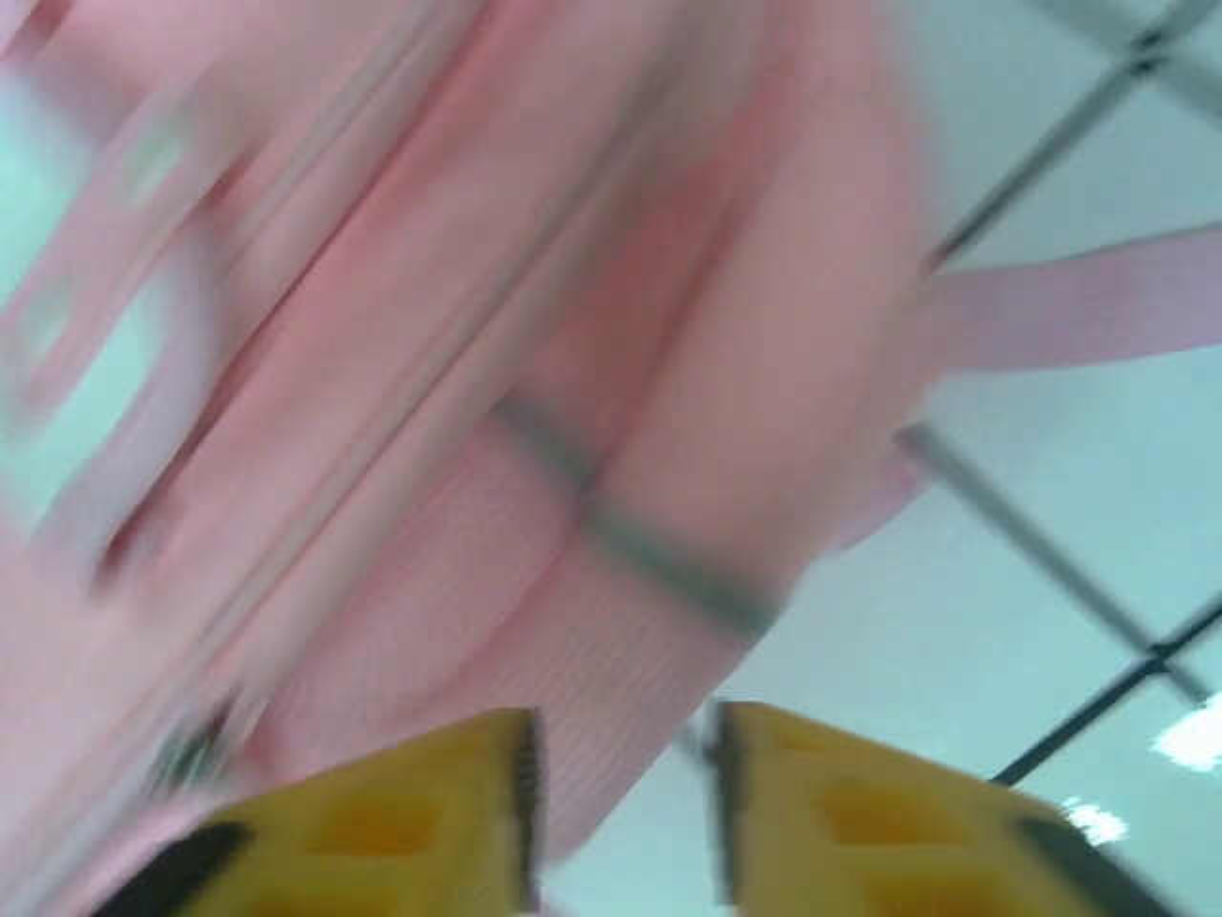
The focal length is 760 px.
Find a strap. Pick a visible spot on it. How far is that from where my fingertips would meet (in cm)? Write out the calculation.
Where the fingertips would meet: pixel (627, 745), depth ≈ 9.3 cm
Strap: pixel (1142, 297), depth ≈ 17.5 cm
Forward = object depth - fingertip depth = 17.5 - 9.3 = 8.2 cm
Right of the fingertips ≈ 12.3 cm
Down from the fingertips ≈ -7.4 cm
Total distance = √(forward² + right² + down²) = √(8.2² + 12.3² + (-7.4)²) = 16.5 cm
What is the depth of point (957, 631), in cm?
18.6
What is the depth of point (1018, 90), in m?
0.186
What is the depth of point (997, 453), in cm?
18.4
